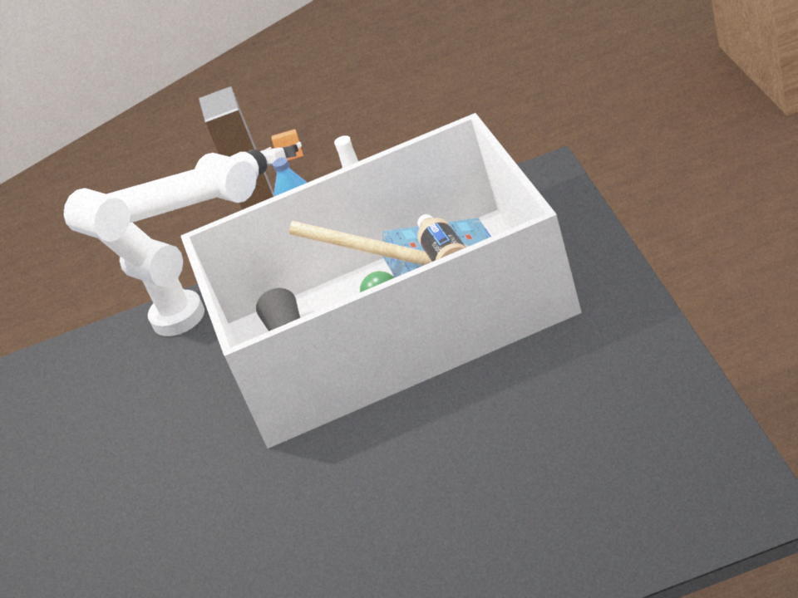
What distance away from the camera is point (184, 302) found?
2845mm

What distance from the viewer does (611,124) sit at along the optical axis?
15.447 feet

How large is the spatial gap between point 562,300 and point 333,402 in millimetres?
436

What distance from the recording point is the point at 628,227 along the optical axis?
426.9 cm

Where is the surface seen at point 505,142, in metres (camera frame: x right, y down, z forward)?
(0.353, -0.518, 4.799)

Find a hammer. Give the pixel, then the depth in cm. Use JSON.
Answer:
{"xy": [359, 243], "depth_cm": 260.9}

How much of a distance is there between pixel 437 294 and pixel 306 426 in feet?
1.076

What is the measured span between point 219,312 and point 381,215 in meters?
0.403

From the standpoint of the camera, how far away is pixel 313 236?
8.603 feet

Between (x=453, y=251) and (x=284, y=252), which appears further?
(x=284, y=252)

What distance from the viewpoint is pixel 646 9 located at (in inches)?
205.51

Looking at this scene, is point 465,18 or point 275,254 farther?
point 465,18

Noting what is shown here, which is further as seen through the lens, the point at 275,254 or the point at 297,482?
the point at 275,254

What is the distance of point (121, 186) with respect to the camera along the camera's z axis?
5269 millimetres

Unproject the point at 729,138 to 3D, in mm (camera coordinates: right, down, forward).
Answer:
(1017, -495, 4474)

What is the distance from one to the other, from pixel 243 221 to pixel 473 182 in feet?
1.495

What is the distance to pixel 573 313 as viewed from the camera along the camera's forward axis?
8.401 feet

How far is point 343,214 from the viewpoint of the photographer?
276.9cm
